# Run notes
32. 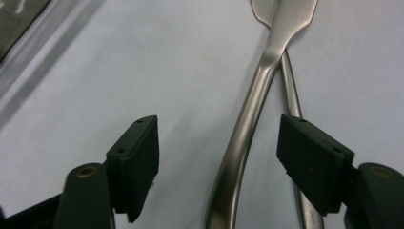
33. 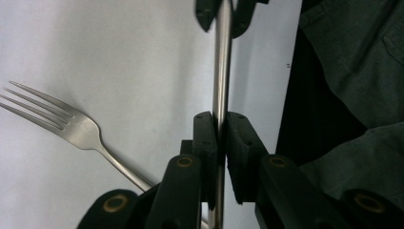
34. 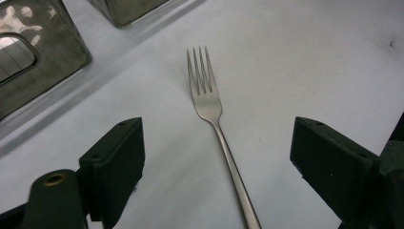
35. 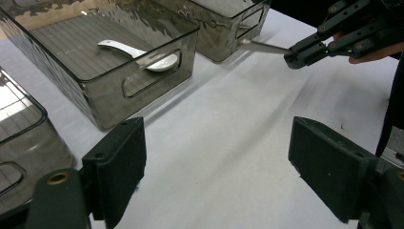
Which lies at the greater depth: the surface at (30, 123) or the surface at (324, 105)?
the surface at (324, 105)
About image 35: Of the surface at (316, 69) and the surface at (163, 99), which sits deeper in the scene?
the surface at (316, 69)
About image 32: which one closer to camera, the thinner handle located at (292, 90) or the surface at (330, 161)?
the surface at (330, 161)
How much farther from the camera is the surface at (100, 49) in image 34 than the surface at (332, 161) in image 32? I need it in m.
0.124 m
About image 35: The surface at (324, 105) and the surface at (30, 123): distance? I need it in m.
0.374 m
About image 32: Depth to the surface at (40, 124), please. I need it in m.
0.127 m
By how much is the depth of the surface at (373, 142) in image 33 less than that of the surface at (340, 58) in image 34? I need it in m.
0.041 m
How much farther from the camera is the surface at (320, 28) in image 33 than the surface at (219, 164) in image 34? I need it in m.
0.031 m
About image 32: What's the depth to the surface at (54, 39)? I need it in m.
0.129 m
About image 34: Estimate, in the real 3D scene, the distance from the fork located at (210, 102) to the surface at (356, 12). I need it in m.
0.229 m
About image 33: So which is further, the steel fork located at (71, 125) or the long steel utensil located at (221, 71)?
the steel fork
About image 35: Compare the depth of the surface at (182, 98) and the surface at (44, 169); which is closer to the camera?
the surface at (44, 169)
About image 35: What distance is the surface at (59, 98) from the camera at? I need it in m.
0.249 m
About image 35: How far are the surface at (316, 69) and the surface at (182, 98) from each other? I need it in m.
0.250 m
